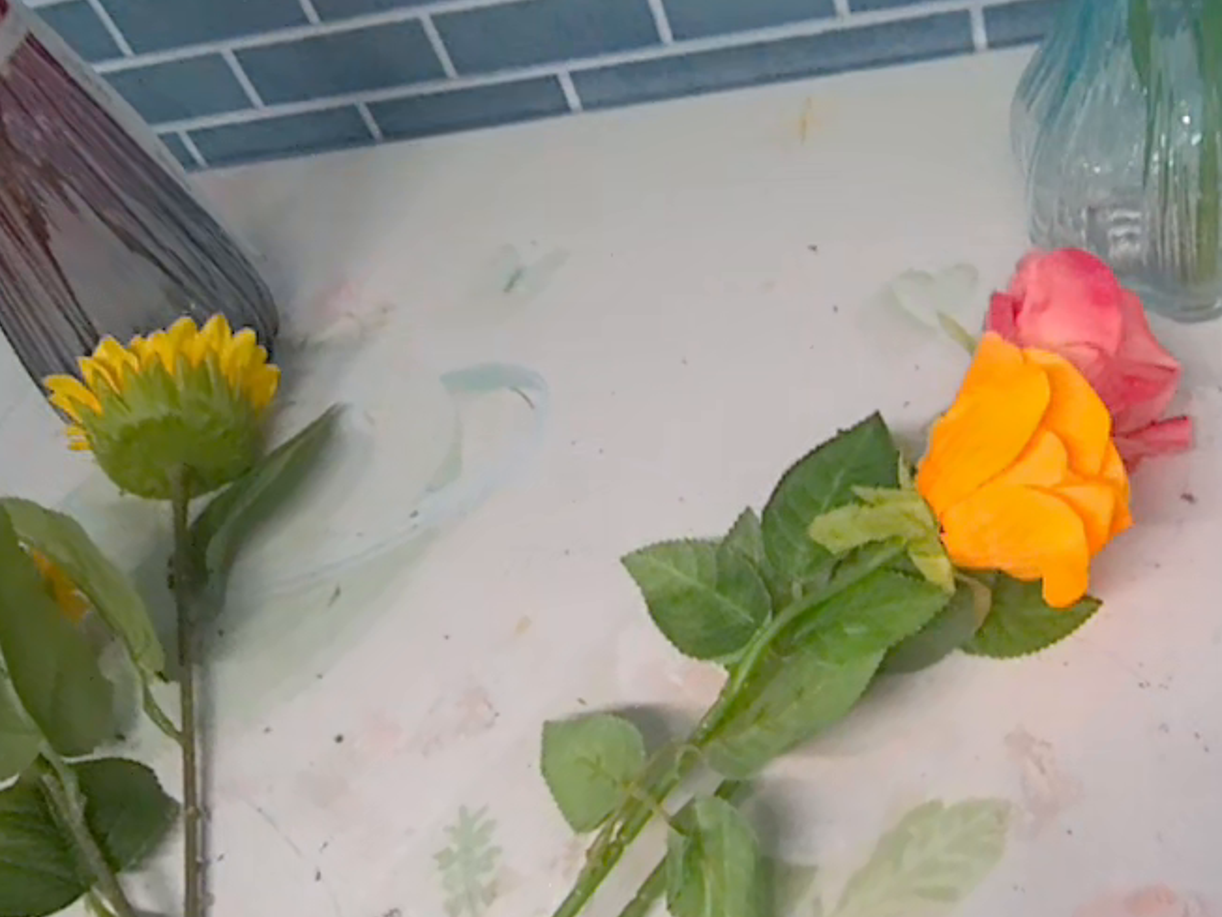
Input: A list of the two items meant to run from right to left was accidentally written left to right. Which item heads that mistaken list, the orange rose @ (1016, 481) or the sunflower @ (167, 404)?
(A) the orange rose (B) the sunflower
Output: B
Input: Relative to the orange rose @ (1016, 481), is steering to the left a move toward or away from it?
(A) toward (B) away from
Output: B
Input: Is the sunflower's pixel column index in the image higher than the aqua-blue vase's?
(A) yes (B) no
Output: B
Input: Ranking the objects by how close they appear to the image's bottom edge, closest first, does the sunflower rank above the aqua-blue vase?
(A) yes (B) no
Output: A
